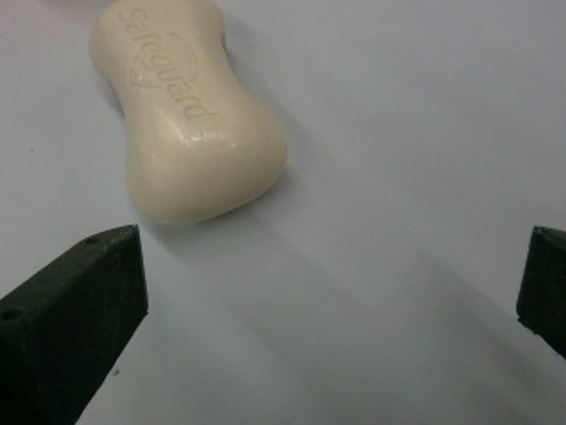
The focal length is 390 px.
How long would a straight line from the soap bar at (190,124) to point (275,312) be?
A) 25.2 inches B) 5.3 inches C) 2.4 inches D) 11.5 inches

C)

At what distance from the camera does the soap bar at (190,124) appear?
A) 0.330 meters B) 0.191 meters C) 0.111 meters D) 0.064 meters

C)

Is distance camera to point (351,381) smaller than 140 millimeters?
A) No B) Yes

B)

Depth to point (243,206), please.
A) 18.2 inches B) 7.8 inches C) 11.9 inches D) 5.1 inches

D)

